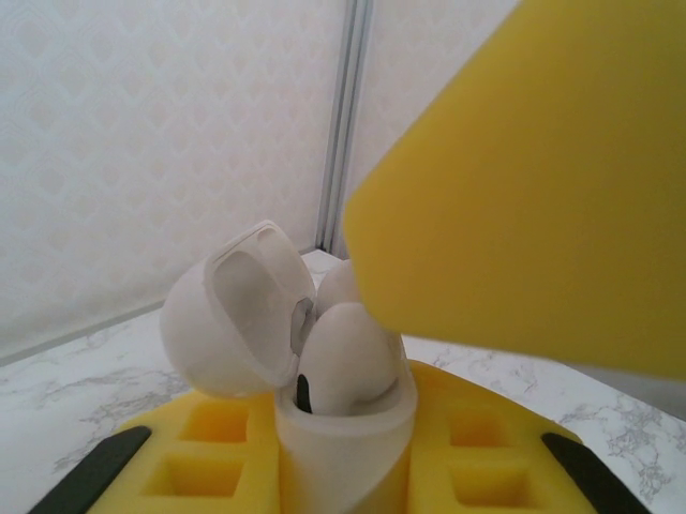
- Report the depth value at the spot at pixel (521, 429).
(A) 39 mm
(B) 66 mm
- (B) 66 mm
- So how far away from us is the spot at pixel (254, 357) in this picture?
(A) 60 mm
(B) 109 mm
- (A) 60 mm
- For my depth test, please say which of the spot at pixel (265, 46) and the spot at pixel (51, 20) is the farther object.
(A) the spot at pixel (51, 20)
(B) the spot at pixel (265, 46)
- (B) the spot at pixel (265, 46)
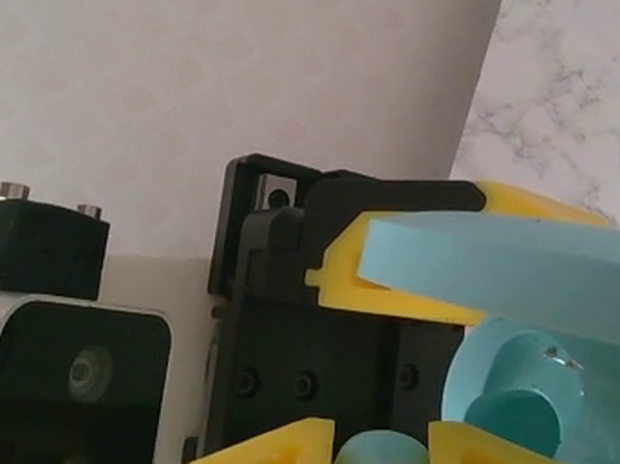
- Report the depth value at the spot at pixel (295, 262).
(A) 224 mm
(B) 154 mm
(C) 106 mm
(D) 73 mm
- (B) 154 mm
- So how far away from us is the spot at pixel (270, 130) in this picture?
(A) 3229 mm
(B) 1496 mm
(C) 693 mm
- (C) 693 mm
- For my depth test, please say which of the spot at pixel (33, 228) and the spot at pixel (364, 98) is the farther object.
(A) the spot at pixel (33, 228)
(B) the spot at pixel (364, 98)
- (B) the spot at pixel (364, 98)
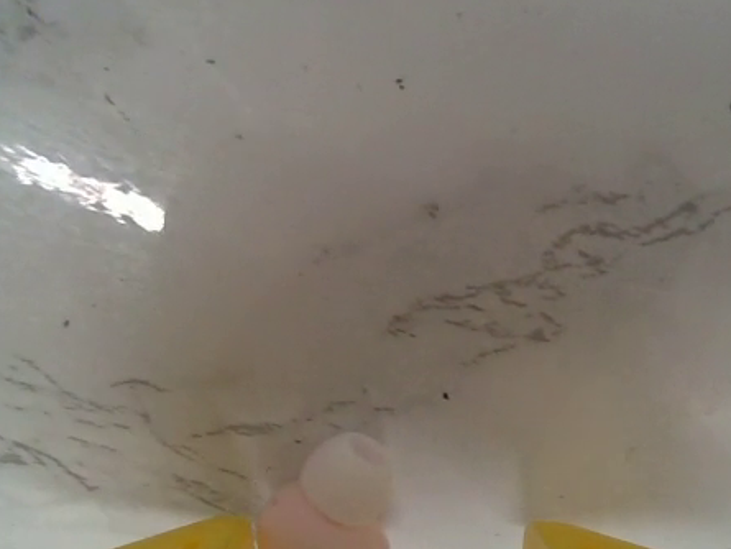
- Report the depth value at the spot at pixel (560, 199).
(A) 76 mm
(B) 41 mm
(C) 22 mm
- (A) 76 mm
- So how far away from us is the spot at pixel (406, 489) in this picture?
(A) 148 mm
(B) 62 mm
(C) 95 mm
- (C) 95 mm
